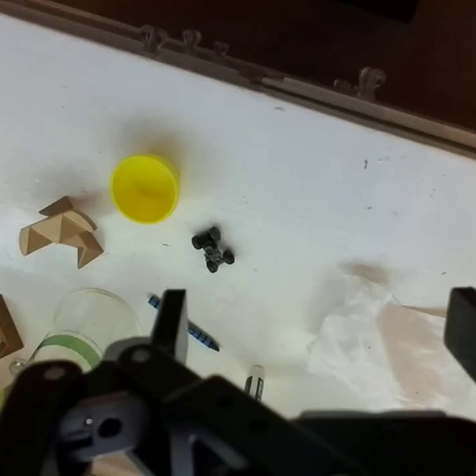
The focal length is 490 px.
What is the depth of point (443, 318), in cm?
43.8
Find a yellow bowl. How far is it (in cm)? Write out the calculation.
Position in the image: (144, 179)
Edge pixels: (110, 189), (178, 189)
Size in pixels = 178 − 110 = 68 px
True size ≈ 5.9 cm
Depth = focal length × true size / size in pixels = 490 × 5.9 / 68 = 42.5 cm
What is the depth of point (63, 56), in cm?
40.5
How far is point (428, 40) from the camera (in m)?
1.11
